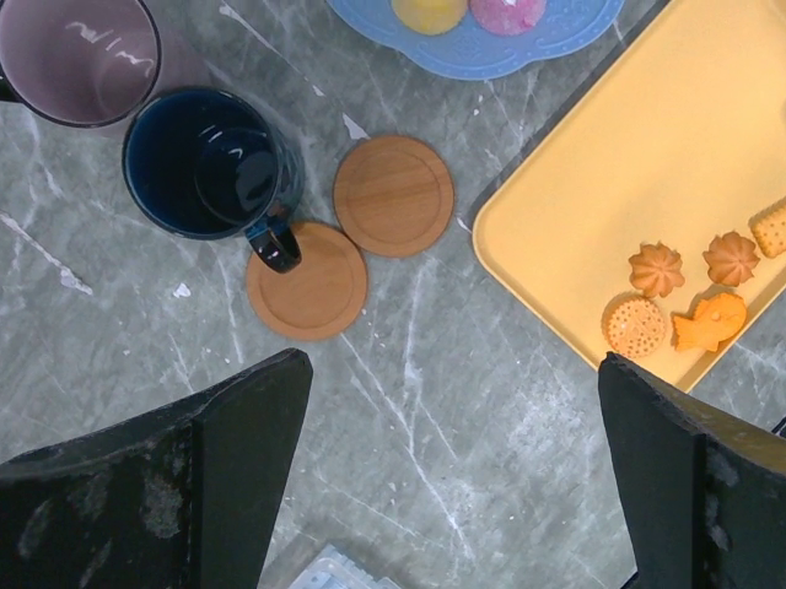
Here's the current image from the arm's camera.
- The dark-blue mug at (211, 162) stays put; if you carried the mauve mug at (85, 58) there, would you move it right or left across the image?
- right
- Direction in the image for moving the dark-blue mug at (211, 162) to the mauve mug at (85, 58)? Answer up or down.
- up
